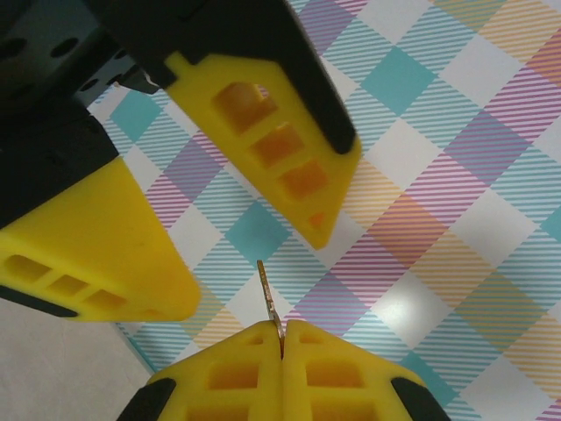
does the spot at [173, 164] sit further than 90 centimetres away from the lens
True or false?

False.

camera to the spot at [33, 144] distance pls
Report lengths in cm. Number only.

9.8

How much larger is the depth of the spot at [185, 190] than that of the spot at [521, 192]? Report lengths in cm. Number only.

12.7

